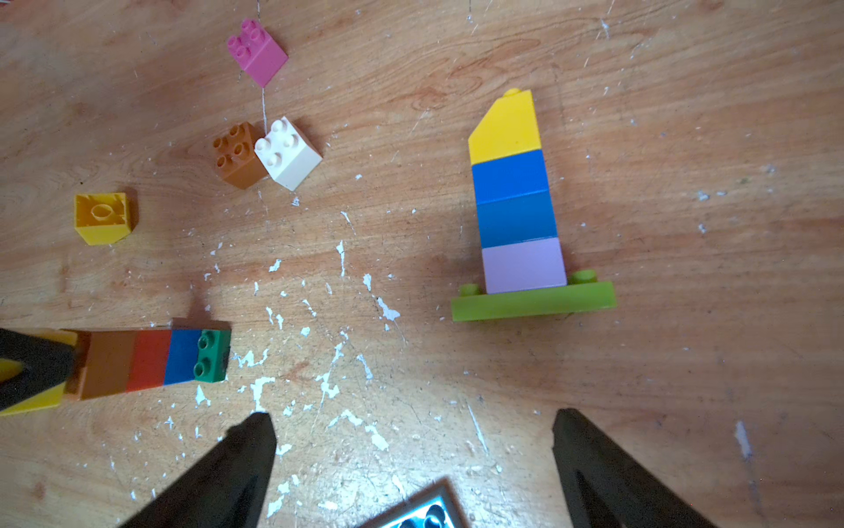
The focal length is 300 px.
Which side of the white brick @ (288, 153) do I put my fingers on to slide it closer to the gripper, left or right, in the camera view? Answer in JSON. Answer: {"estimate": "left"}
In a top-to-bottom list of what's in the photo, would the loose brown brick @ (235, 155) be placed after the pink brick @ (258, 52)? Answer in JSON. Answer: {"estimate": "yes"}
